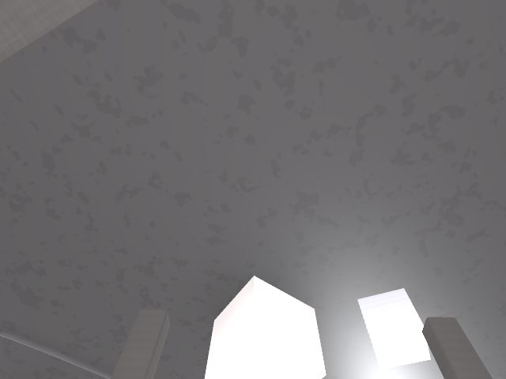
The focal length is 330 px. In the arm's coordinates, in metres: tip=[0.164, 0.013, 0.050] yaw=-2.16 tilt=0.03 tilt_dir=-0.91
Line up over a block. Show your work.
Block: pixel (265, 337)
Where the gripper would land: (282, 207)
Offset right in the picture: about -0.009 m
Offset up in the picture: about -0.050 m
Picture right, in the arm's axes = (cos(yaw), sin(yaw)) = (cos(-2.16), sin(-2.16)) = (-0.556, -0.831)
Picture up, in the arm's axes = (-sin(yaw), cos(yaw)) = (0.831, -0.556)
Move = offset right * picture right + offset up * picture up = -0.009 * (-0.556, -0.831) + (-0.050) * (0.831, -0.556) = (-0.037, 0.035) m
Target = tip + move = (0.164, 0.013) + (-0.037, 0.035) = (0.127, 0.048) m
Distance to move = sqrt((-0.037)^2 + 0.035^2) = 0.051 m
Already lined up (within 0.02 m)? 0.051 >= 0.02, so no
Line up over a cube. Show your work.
Cube: pixel (394, 328)
Where the gripper would land: (282, 207)
Offset right in the picture: about 0.059 m
Offset up in the picture: about -0.058 m
Picture right, in the arm's axes = (cos(yaw), sin(yaw)) = (cos(-2.16), sin(-2.16)) = (-0.556, -0.831)
Picture up, in the arm's axes = (-sin(yaw), cos(yaw)) = (0.831, -0.556)
Move = offset right * picture right + offset up * picture up = 0.059 * (-0.556, -0.831) + (-0.058) * (0.831, -0.556) = (-0.081, -0.017) m
Target = tip + move = (0.164, 0.013) + (-0.081, -0.017) = (0.083, -0.004) m
Distance to move = sqrt((-0.081)^2 + (-0.017)^2) = 0.083 m
Already lined up (within 0.02 m)? 0.083 >= 0.02, so no
